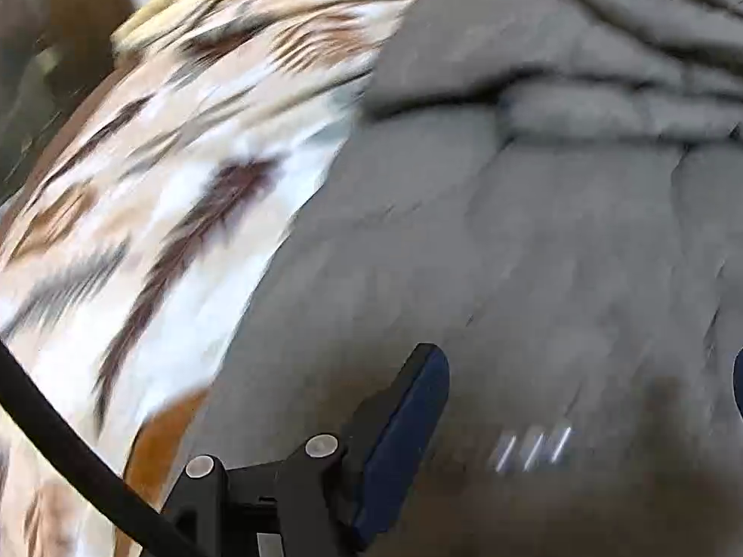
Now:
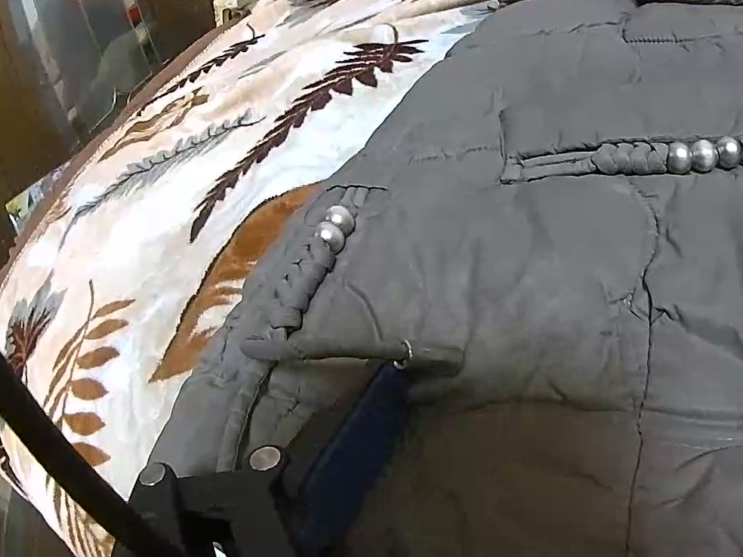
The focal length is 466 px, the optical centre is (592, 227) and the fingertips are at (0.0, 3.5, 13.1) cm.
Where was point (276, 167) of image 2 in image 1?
[148, 371]
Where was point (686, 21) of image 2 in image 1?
[549, 188]
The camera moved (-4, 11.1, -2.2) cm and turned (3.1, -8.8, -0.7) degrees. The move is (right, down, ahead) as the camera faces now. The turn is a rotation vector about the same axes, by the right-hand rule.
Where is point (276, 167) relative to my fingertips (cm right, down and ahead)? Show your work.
Same point in image 1: (148, 371)
Lens distortion: too large to triangulate
Estimated depth ≈ 21.2 cm
Right of the camera ≈ -17.3 cm
Down from the camera ≈ -3.3 cm
Offset = (right, down, depth) - fingertips = (-17.3, -3.3, 21.2) - (0.0, 3.5, 13.1) = (-17.3, -6.8, 8.1) cm
If I closed now, would that point be between the fingertips? no
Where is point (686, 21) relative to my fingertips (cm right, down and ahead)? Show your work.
Same point in image 1: (549, 188)
Lens distortion: too large to triangulate
Estimated depth ≈ 24.2 cm
Right of the camera ≈ 5.4 cm
Down from the camera ≈ -11.7 cm
Offset = (right, down, depth) - fingertips = (5.4, -11.7, 24.2) - (0.0, 3.5, 13.1) = (5.4, -15.2, 11.1) cm
If I closed now, would that point be between the fingertips? no
